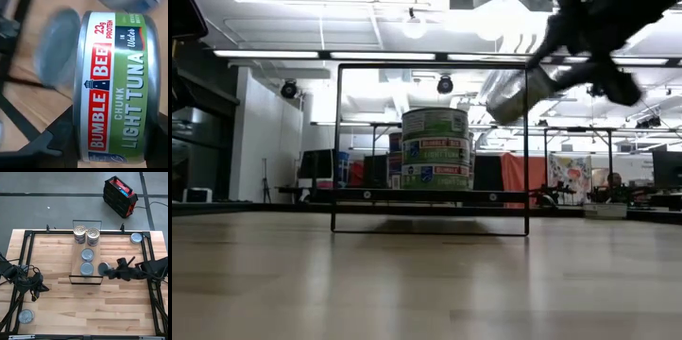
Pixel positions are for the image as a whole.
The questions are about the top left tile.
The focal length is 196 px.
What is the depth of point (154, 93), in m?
0.08
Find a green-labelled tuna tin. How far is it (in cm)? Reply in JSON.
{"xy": [117, 85], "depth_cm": 7.6}
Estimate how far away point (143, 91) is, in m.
0.08
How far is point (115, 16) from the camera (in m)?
0.09
